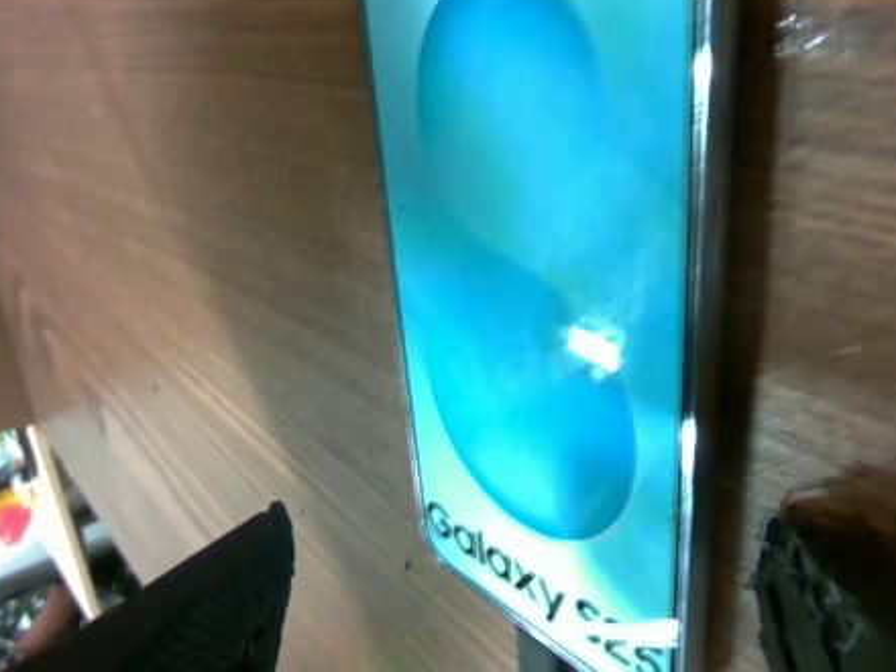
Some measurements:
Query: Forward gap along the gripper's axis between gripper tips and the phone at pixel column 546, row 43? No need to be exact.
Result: 0.02 m
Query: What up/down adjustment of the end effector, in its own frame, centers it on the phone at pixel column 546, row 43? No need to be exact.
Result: up 0.07 m
